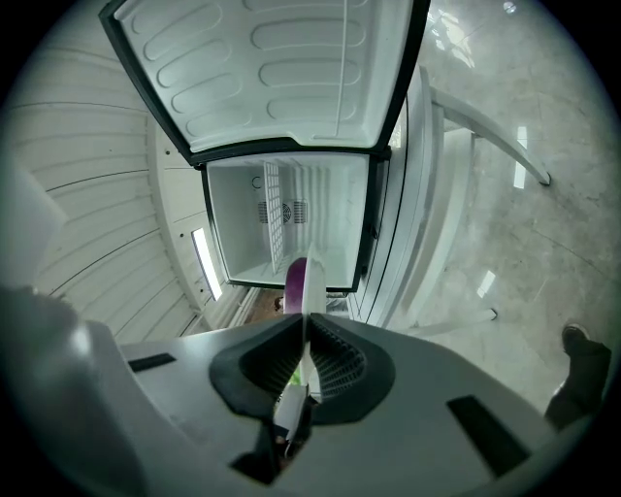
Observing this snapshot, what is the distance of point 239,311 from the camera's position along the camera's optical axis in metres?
3.017

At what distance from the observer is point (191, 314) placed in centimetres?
196.1

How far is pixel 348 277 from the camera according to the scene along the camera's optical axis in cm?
46.6

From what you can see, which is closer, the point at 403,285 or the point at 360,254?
the point at 403,285

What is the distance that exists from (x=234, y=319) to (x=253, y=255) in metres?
3.111

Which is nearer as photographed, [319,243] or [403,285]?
[403,285]

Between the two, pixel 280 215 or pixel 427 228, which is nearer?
pixel 427 228

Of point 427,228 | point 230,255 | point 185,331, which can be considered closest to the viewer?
point 427,228

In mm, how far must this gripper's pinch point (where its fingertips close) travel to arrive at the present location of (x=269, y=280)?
403

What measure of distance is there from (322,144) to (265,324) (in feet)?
0.860

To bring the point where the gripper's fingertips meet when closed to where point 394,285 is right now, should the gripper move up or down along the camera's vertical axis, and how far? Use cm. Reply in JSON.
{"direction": "down", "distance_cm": 4.0}

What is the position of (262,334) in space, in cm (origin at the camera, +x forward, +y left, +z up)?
(7.3, 2.7, -5.0)

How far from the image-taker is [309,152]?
310 mm

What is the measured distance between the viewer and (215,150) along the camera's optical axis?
25.9 cm

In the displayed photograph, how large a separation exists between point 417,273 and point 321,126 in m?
0.540

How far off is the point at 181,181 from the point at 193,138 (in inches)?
90.51

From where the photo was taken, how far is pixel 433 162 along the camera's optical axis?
194 millimetres

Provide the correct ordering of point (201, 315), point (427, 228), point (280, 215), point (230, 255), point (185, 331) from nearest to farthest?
point (427, 228), point (230, 255), point (280, 215), point (185, 331), point (201, 315)

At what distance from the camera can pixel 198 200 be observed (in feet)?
6.798

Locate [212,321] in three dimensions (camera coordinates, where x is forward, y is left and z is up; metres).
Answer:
(2.229, 1.798, -1.400)

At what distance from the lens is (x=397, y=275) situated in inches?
11.59

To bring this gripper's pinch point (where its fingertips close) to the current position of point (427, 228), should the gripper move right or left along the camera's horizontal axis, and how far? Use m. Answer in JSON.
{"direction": "right", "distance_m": 0.252}

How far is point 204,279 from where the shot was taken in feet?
7.508

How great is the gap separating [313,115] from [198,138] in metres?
0.246

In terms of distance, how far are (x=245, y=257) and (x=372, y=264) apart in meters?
0.456

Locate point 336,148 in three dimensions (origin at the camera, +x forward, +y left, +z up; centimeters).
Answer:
(27.2, -5.5, 20.5)

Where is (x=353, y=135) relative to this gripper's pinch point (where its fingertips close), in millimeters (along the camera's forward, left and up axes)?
(101, -81, 239)
